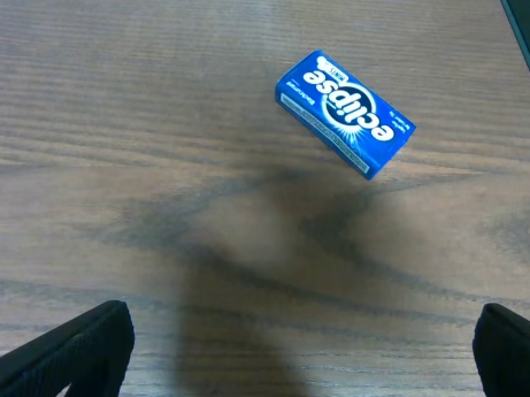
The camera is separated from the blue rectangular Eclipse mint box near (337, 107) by two hundred ten millimetres.
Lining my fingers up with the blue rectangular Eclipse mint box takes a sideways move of twenty-one millimetres to the right.
